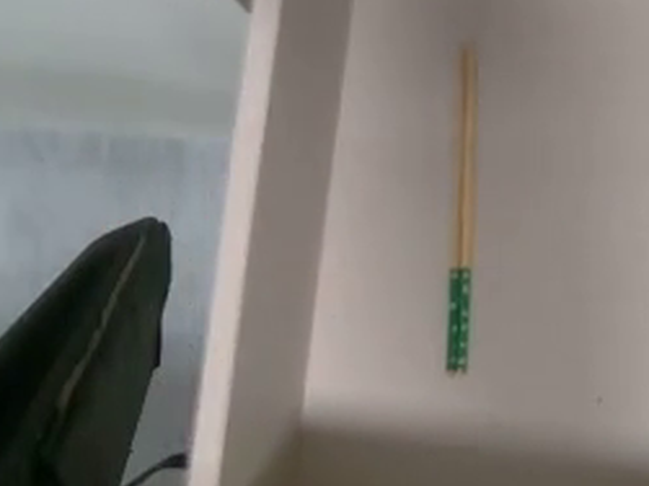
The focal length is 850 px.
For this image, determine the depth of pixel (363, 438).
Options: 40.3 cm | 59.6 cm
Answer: 59.6 cm
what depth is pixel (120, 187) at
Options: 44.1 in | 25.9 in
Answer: 44.1 in
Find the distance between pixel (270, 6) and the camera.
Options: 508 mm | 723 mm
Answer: 508 mm
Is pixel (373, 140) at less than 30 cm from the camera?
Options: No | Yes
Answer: No
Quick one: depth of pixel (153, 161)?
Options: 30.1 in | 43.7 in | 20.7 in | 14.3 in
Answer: 43.7 in
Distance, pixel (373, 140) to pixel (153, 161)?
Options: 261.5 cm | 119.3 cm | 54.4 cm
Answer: 54.4 cm
